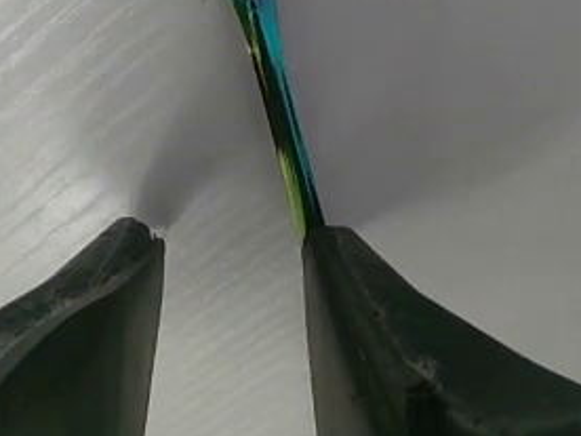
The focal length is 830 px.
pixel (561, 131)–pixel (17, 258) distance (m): 0.105
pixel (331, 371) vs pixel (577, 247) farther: pixel (577, 247)
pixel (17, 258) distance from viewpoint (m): 0.159
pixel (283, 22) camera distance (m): 0.136
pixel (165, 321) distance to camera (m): 0.170
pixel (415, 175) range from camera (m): 0.154
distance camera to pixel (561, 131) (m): 0.151
